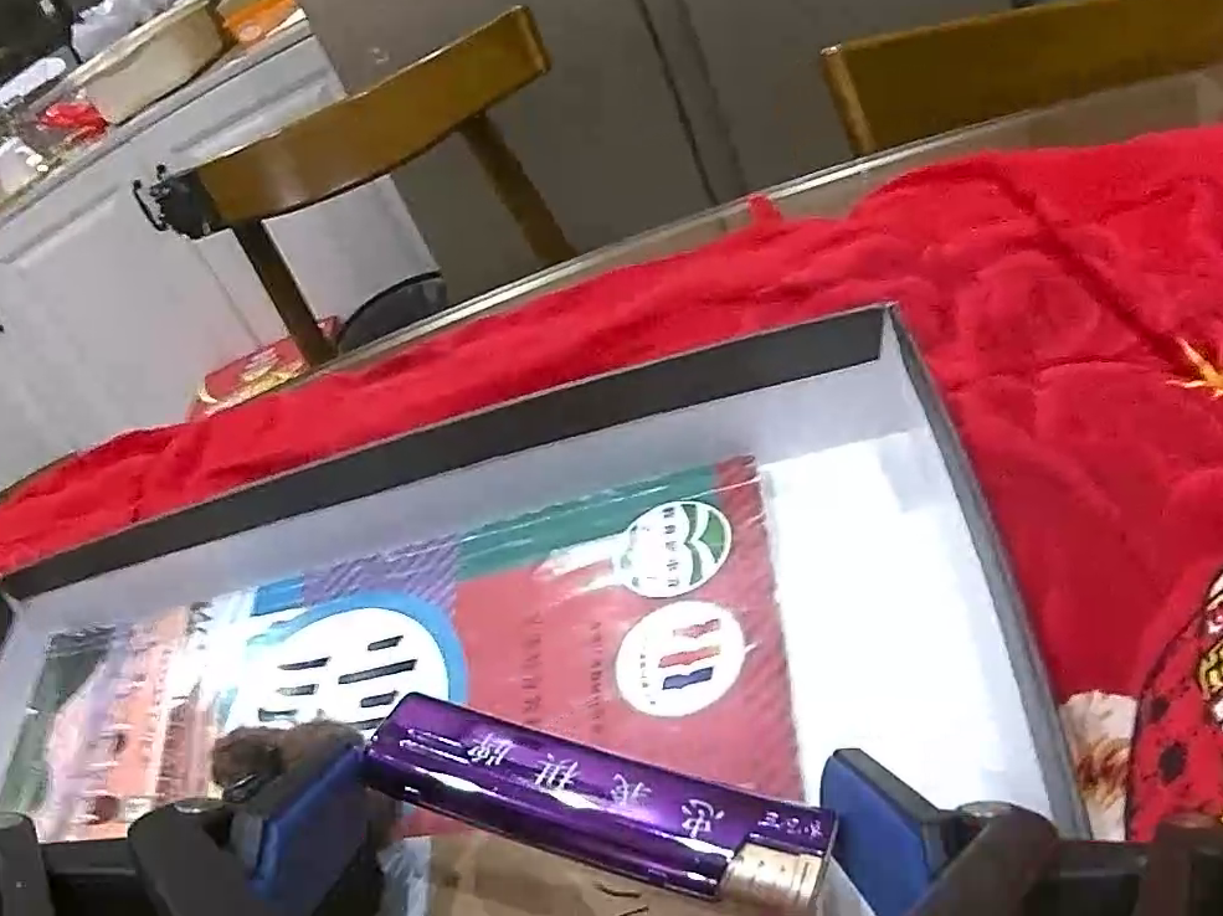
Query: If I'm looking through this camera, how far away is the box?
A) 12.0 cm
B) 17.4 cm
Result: B
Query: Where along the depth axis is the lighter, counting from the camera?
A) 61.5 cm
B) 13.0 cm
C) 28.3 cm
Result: B
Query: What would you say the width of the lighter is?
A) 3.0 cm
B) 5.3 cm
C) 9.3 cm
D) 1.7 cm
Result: D
